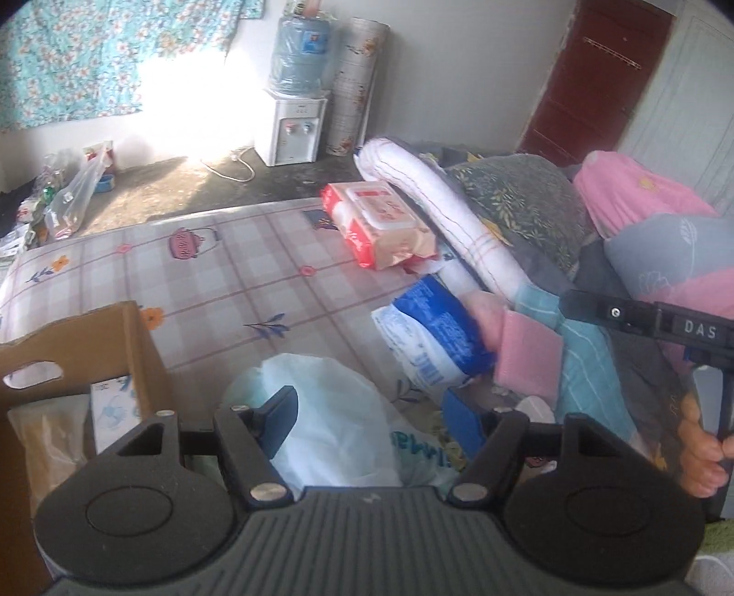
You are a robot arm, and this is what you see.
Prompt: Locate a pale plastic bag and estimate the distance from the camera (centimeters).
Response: x=330, y=412, 21 cm

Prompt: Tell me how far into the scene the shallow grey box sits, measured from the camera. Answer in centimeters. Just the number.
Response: Can't see any shallow grey box

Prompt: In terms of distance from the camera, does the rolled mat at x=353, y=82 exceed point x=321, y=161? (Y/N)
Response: N

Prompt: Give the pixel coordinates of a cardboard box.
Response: x=91, y=366

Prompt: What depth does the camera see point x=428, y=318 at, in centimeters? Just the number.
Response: 35

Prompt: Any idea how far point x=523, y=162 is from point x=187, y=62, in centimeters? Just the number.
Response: 150

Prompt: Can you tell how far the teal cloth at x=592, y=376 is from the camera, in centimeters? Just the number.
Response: 35

